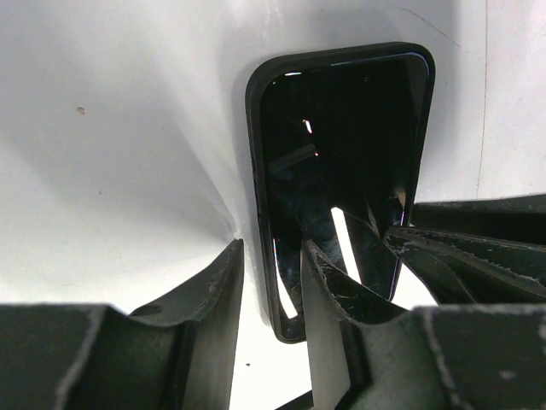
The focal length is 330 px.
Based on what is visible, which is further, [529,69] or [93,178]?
[529,69]

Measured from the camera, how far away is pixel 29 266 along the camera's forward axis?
0.416 feet

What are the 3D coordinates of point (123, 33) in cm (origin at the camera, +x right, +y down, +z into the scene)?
(-4.5, -5.1, 10.0)

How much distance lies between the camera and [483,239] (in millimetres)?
120

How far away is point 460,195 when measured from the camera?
0.607ft

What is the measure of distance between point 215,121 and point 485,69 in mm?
123

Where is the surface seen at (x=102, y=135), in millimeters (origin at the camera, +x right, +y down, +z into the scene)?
(-58, -23, 112)

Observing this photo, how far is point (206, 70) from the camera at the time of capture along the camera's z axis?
11.2 centimetres

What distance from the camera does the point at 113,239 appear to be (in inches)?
5.21

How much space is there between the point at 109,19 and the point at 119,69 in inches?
0.54

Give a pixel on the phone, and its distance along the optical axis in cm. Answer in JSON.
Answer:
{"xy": [341, 145], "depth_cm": 13.0}

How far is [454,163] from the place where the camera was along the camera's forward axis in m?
0.17

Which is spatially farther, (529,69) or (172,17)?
(529,69)

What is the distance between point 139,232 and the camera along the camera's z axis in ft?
0.44

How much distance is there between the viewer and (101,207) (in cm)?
12.4

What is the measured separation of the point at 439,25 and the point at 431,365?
14.0 cm

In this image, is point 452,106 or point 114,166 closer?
point 114,166

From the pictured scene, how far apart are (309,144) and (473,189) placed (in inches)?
4.63
